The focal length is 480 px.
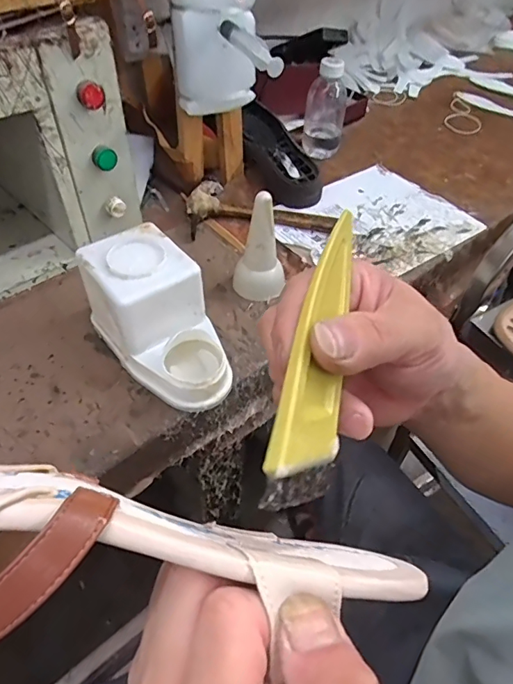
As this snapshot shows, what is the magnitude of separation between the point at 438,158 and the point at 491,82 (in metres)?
0.425

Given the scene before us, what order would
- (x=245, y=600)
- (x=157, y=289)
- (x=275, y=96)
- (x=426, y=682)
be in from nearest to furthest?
(x=245, y=600), (x=426, y=682), (x=157, y=289), (x=275, y=96)

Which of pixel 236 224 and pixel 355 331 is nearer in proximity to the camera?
pixel 355 331

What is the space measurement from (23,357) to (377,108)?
0.885 metres

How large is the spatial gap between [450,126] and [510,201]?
275mm

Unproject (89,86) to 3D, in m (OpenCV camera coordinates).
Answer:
(-0.188, -0.287, 0.537)

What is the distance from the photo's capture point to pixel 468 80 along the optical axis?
1.143 m

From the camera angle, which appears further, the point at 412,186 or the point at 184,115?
the point at 412,186

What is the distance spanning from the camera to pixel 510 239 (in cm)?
57.0

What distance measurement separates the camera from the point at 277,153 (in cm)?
80.9

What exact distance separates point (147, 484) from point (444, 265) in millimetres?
520

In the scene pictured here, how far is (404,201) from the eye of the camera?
799 mm

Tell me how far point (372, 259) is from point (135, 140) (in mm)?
434

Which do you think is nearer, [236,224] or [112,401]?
[112,401]

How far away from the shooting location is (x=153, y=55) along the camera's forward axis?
821 millimetres

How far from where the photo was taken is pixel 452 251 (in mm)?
725

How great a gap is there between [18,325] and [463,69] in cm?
120.7

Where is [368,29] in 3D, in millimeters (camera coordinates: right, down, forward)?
(276, -773, 1182)

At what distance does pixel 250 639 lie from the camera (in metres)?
0.131

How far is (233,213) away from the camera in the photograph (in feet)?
2.463

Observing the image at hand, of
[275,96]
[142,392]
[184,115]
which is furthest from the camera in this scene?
[275,96]

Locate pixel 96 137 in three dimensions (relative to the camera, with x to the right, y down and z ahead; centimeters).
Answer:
(-19.8, -25.4, 59.5)

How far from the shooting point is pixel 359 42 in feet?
3.840
